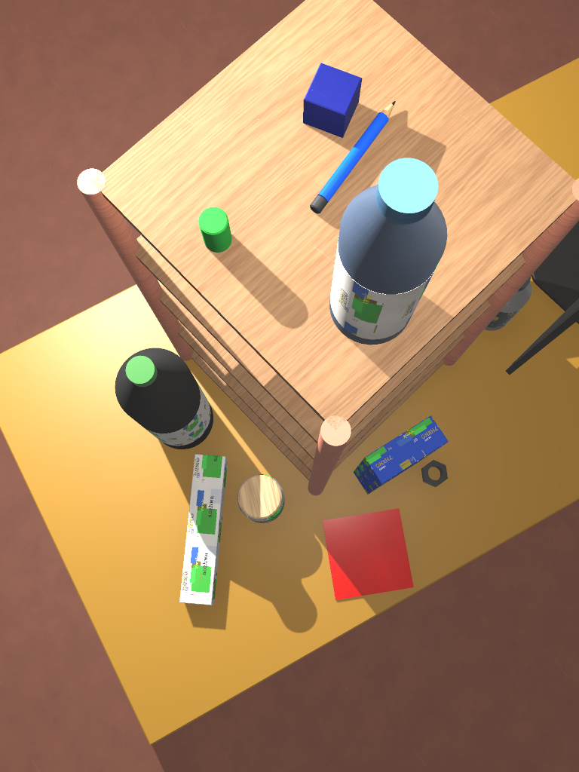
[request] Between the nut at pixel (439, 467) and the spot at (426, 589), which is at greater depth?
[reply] the spot at (426, 589)
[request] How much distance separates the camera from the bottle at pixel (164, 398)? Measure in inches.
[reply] 33.0 inches
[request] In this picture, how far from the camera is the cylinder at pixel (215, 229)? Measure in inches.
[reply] 21.6 inches
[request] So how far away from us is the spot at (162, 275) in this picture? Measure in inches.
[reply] 28.2 inches
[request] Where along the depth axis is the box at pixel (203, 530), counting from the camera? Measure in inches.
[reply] 40.5 inches
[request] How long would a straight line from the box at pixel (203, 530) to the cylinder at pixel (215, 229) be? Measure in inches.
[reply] 22.6 inches
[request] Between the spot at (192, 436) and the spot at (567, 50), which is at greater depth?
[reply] the spot at (567, 50)
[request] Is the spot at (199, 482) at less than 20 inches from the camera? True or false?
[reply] false
